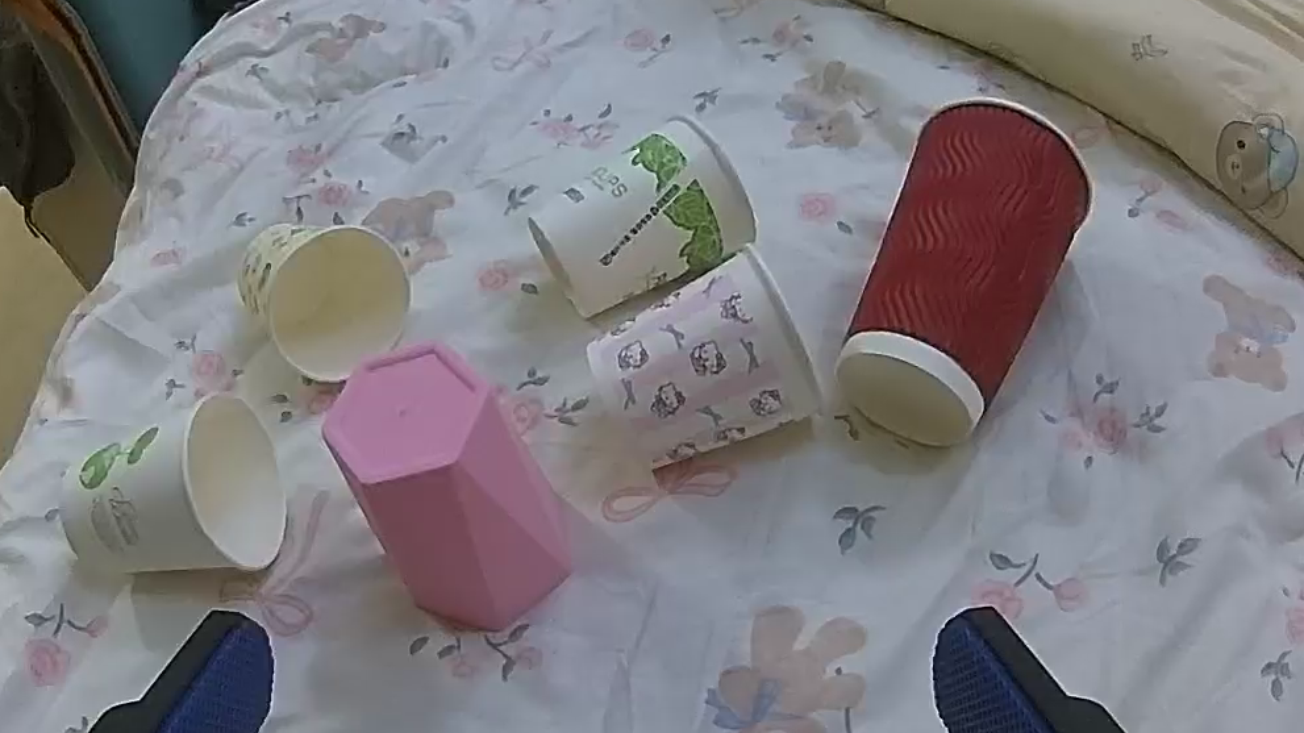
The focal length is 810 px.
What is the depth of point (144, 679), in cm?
27.2
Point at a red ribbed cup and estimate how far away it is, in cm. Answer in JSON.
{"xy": [996, 198], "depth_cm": 28.6}
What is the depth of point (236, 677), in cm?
9.9
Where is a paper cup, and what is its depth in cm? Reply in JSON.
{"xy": [659, 215], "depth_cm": 33.1}
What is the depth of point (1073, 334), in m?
0.31
